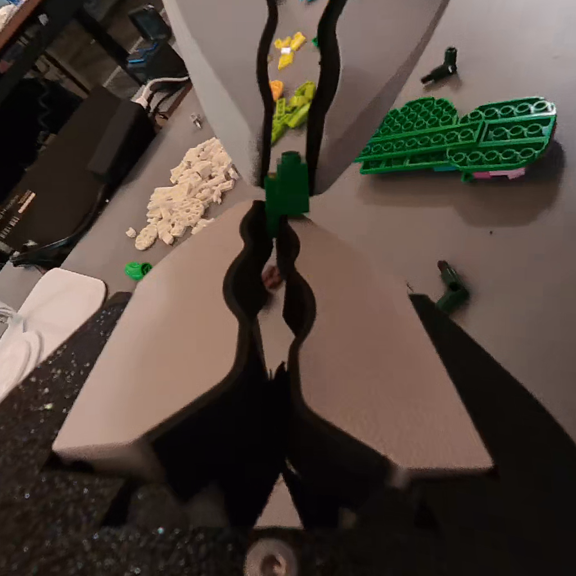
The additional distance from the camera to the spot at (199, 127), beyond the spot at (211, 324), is 392mm.
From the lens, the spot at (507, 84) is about 267mm away.
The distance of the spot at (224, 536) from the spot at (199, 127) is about 481mm.
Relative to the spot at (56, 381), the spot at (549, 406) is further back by 108mm.
